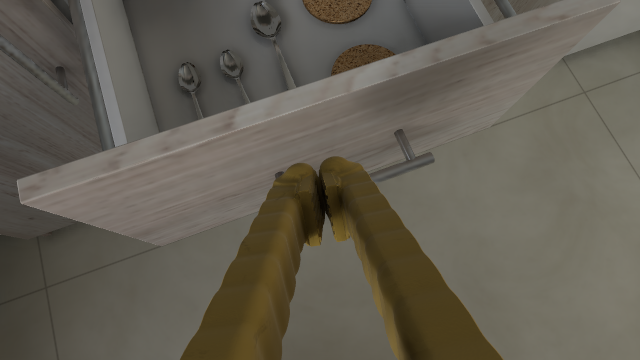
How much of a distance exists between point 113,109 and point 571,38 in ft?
1.368

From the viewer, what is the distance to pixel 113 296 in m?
0.967

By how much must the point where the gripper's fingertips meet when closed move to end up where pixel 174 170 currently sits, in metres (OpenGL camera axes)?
(-0.109, 0.016, -0.048)

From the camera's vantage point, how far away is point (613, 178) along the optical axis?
1070 millimetres

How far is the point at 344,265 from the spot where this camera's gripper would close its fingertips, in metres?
0.794

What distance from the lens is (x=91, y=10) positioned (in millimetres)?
393

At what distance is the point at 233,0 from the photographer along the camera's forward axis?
1.753 ft

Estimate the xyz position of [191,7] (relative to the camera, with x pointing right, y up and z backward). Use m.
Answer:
(-0.179, 0.240, -0.530)

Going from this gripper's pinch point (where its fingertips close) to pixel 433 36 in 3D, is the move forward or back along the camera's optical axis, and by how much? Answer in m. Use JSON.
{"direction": "forward", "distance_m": 0.261}

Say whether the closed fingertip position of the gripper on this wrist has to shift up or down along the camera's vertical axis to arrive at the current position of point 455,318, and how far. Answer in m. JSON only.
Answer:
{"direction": "down", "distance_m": 0.024}

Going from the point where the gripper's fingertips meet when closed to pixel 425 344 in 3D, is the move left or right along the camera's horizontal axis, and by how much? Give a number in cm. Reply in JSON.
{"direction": "right", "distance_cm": 2.3}

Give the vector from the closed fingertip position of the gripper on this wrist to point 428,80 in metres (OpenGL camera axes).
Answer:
(0.084, 0.087, -0.066)

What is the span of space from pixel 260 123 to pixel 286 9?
1.093 feet

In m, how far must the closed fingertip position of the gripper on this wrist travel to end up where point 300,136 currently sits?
0.089

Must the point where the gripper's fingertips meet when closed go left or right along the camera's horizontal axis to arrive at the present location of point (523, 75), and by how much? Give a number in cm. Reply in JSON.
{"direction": "right", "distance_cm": 19.7}

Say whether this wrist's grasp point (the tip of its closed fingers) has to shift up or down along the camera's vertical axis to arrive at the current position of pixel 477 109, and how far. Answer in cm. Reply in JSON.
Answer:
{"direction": "up", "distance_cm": 8.6}

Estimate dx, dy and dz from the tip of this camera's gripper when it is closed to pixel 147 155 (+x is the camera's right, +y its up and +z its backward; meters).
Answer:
(-0.117, 0.025, -0.021)

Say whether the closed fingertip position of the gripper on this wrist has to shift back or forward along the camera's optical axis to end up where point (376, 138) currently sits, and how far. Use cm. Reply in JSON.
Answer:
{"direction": "forward", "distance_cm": 15.1}

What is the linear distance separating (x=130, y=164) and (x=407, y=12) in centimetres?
43.5

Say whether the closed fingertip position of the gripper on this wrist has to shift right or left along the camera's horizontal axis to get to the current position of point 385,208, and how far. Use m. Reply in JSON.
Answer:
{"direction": "right", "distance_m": 0.027}
